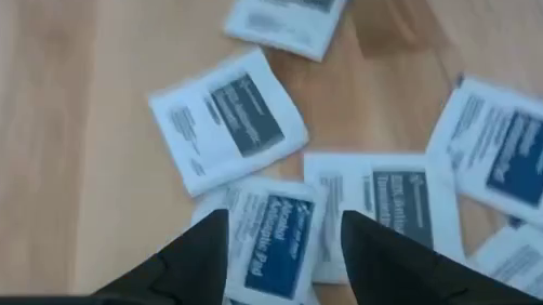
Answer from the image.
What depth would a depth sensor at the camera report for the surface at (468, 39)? 16.0 centimeters
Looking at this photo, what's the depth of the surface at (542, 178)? 13.6 centimeters
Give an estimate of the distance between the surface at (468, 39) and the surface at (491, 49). 1.0 centimeters
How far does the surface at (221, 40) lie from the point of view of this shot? 17.0 centimeters
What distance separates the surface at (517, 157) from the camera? 13.9 centimeters
